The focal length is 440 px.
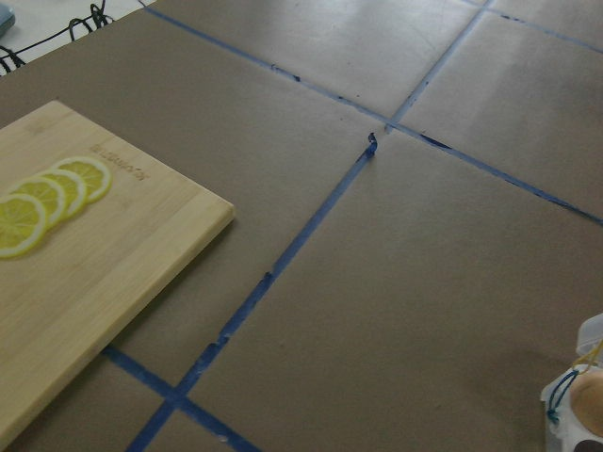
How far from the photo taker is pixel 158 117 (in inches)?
20.18

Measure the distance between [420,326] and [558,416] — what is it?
117 mm

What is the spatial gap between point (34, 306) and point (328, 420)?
23.6 centimetres

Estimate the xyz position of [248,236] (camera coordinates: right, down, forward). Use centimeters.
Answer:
(-5.1, 0.8, 41.2)

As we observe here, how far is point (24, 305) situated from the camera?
1.088ft

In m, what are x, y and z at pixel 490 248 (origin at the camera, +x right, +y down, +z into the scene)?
(0.187, 0.019, 0.436)

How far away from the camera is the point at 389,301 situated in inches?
15.09

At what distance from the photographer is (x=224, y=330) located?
1.149 feet

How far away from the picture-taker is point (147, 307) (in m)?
0.355

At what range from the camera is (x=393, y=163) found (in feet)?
1.650

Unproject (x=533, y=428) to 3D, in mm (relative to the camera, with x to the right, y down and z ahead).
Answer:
(173, 150, 325)

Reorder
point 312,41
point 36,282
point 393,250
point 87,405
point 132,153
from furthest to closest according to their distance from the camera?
1. point 312,41
2. point 132,153
3. point 393,250
4. point 36,282
5. point 87,405

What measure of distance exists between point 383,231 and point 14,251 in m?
0.326

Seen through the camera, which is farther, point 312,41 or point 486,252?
point 312,41

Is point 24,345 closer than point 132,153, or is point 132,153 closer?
point 24,345

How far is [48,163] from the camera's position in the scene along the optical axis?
0.426 metres

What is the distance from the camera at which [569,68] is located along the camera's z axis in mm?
704

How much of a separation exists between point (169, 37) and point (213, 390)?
1.690 ft

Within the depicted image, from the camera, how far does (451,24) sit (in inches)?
29.90

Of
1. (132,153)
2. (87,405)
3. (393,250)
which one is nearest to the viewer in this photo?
(87,405)

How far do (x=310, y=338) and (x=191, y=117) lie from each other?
0.308m

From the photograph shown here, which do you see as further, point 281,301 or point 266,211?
point 266,211

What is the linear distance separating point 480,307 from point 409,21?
1.829 ft
